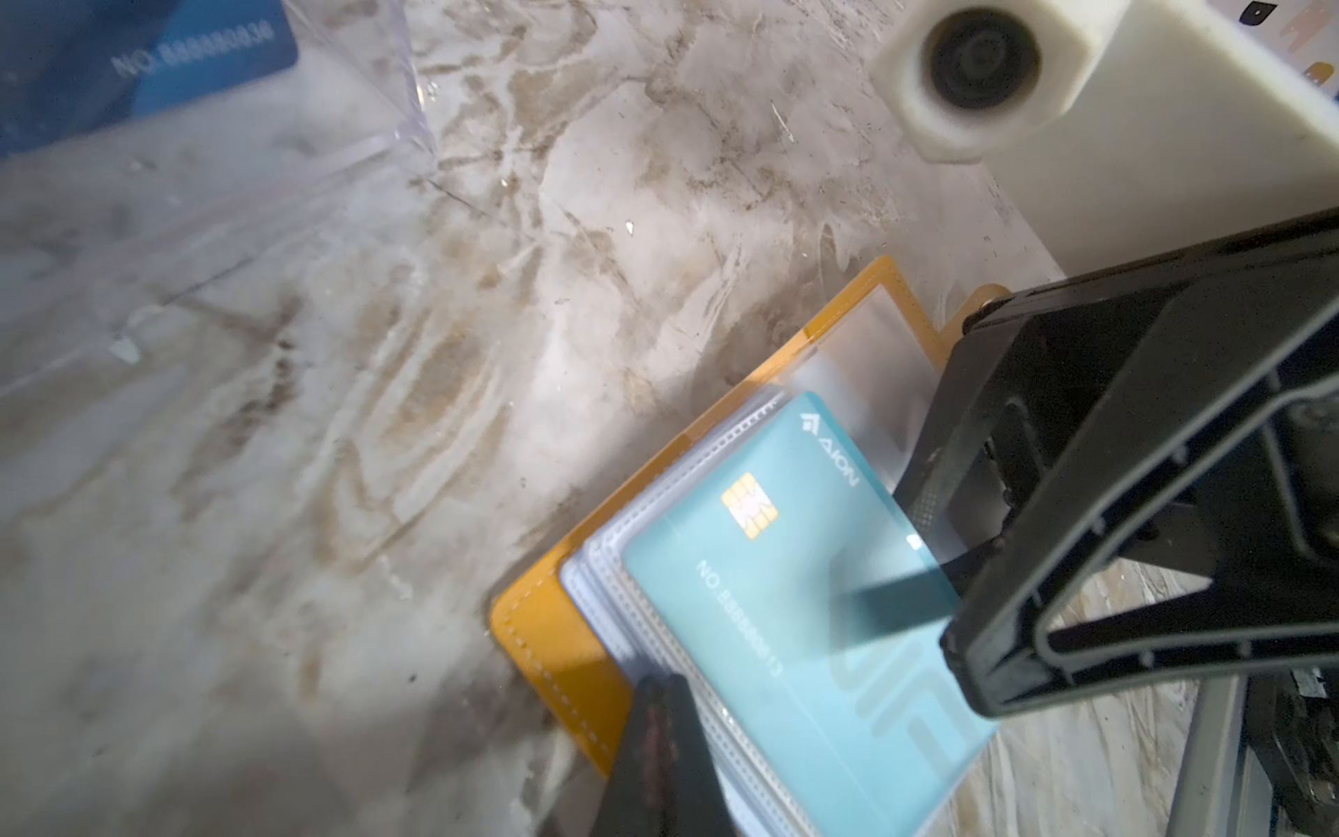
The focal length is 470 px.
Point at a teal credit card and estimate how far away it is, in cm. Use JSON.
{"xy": [750, 565], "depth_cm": 9.6}
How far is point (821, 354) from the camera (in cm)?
13.9
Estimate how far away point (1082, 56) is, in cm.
7.9
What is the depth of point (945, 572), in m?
0.105
